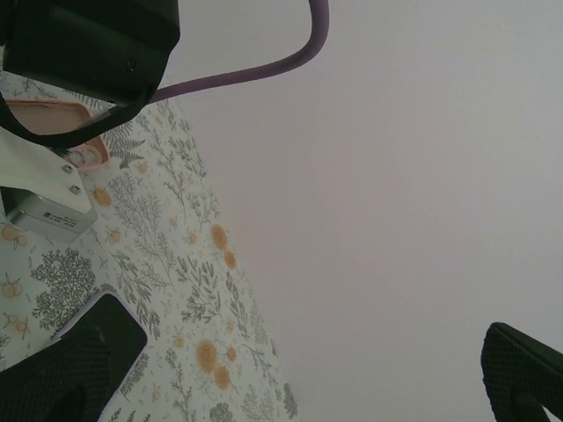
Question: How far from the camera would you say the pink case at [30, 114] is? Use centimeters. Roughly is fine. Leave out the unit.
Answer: 36

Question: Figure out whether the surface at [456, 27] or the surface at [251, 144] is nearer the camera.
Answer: surface at [456, 27]

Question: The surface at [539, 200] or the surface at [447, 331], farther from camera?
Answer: surface at [447, 331]

